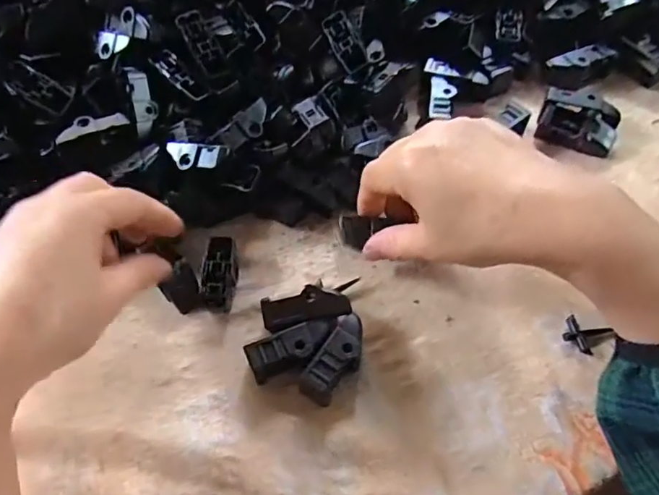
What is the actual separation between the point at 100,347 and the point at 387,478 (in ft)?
0.582

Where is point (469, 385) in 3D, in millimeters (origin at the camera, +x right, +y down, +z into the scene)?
(75, 74, 282)

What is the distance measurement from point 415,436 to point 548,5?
1.119ft

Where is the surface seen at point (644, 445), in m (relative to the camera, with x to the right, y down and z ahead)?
(0.148, 0.093, 0.252)

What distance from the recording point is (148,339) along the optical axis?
0.992 feet

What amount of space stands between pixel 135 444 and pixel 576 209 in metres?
0.242

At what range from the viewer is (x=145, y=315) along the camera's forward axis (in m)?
0.310

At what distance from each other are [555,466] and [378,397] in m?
0.090

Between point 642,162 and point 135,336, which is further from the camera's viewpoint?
point 642,162

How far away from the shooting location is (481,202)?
0.235 meters

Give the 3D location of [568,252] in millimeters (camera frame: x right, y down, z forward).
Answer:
(100, 2, 222)

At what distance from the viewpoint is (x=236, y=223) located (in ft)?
1.102

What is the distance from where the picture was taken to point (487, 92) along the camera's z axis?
15.18 inches

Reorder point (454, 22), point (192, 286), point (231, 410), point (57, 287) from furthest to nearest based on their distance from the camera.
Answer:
point (454, 22), point (192, 286), point (231, 410), point (57, 287)

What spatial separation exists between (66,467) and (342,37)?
31.1 cm

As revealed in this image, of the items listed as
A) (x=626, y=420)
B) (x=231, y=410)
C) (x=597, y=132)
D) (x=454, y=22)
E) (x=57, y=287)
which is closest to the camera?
(x=57, y=287)

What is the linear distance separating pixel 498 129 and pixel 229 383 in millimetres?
196

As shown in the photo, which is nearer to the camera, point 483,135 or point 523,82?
point 483,135

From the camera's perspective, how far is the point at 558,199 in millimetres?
226

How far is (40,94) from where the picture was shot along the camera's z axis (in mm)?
317

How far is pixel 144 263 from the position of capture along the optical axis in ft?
0.839

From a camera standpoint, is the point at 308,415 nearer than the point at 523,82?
Yes

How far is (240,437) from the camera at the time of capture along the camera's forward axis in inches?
10.50
